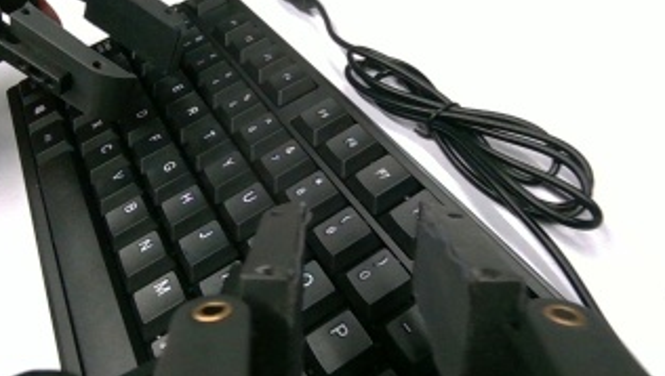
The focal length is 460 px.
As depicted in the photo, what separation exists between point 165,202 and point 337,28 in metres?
0.14

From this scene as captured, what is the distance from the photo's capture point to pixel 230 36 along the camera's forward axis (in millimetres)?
219

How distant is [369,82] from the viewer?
199mm

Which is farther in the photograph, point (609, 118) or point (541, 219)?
point (609, 118)

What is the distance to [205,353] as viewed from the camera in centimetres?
5.6

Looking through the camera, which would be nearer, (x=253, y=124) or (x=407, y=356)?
(x=407, y=356)

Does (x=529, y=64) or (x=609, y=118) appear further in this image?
(x=529, y=64)

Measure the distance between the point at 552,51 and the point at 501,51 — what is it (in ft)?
0.07

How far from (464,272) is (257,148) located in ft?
0.37

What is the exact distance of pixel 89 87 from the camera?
152mm

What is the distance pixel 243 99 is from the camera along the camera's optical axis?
18.7 centimetres

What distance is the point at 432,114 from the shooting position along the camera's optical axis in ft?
0.58

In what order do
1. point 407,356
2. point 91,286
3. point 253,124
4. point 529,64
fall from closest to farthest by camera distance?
point 407,356 → point 91,286 → point 253,124 → point 529,64

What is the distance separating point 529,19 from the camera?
0.746ft

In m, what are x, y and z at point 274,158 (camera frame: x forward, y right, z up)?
(0.164, -0.021, 0.010)

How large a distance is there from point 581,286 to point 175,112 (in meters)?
0.16

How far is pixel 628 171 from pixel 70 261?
0.20 meters

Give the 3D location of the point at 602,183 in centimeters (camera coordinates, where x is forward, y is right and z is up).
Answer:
(16.3, 9.4, 0.1)

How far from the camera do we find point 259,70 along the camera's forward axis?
0.645 ft

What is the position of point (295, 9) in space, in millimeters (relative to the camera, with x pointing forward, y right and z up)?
(265, -21, 103)

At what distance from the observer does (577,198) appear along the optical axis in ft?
0.49

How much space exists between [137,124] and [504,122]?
0.15 metres

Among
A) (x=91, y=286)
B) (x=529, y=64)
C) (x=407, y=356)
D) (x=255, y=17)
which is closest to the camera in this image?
(x=407, y=356)
